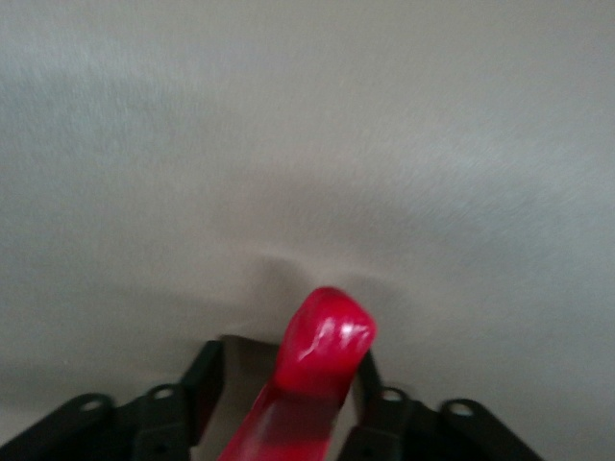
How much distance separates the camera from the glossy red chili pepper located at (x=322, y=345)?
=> 12.0 cm
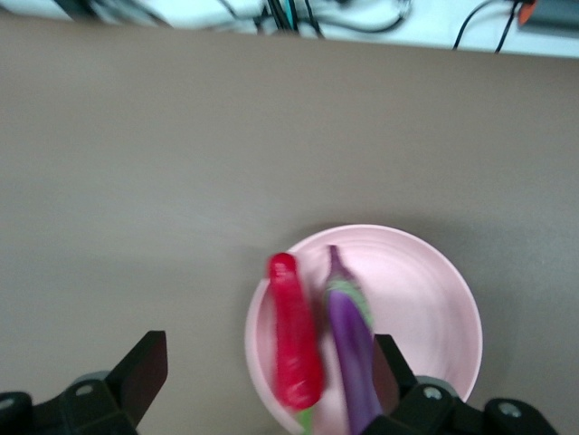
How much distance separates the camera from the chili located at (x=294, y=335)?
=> 28.4 cm
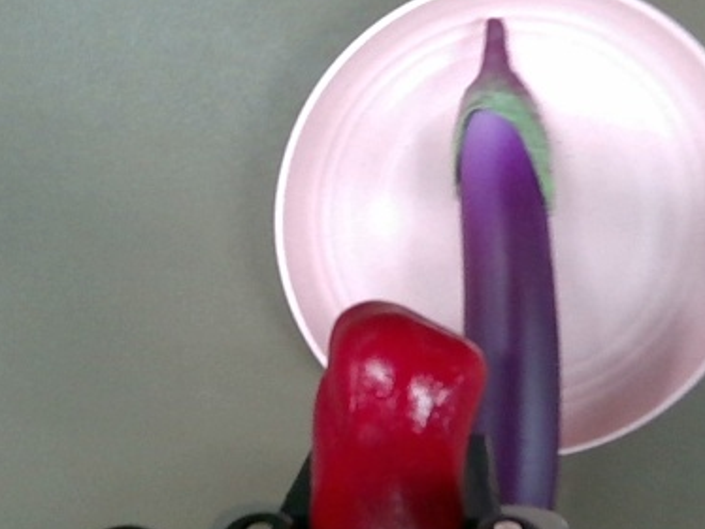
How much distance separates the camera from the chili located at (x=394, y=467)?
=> 11.2 cm
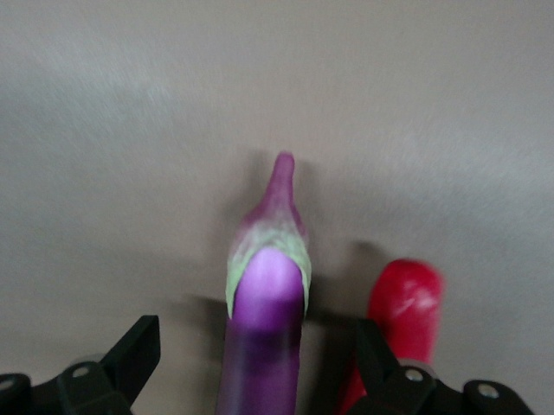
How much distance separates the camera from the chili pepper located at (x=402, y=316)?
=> 13.8 cm
